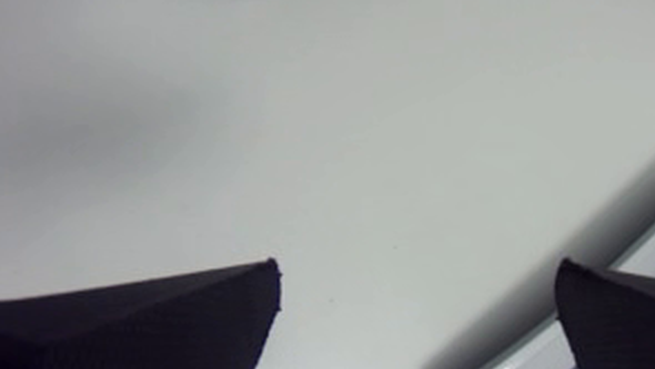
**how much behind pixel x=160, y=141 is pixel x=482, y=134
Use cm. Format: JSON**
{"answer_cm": 6.3}

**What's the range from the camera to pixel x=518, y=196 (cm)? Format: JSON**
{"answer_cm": 34.0}

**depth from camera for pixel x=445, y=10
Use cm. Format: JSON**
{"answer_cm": 36.7}

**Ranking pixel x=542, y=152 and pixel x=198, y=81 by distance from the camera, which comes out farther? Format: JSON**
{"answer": "pixel x=542, y=152"}

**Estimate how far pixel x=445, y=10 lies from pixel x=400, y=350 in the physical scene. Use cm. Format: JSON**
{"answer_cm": 25.2}

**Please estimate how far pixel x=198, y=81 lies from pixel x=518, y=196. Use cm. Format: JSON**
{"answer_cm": 23.0}

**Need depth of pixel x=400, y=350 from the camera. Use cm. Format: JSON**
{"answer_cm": 29.0}

